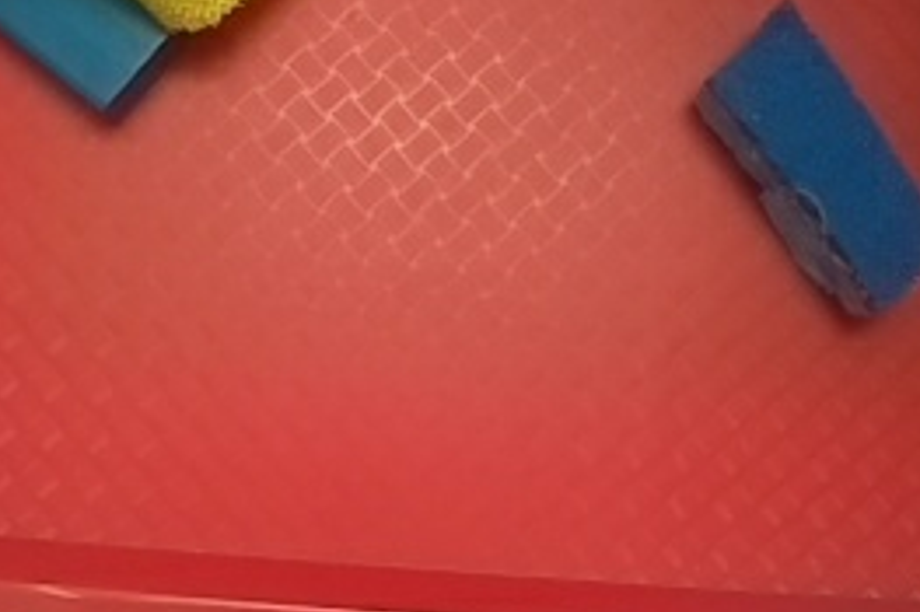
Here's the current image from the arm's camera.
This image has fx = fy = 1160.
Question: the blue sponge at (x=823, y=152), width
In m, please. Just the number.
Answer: 0.032

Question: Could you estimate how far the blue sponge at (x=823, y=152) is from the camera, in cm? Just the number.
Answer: 26.6

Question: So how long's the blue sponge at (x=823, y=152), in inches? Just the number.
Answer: 2.8

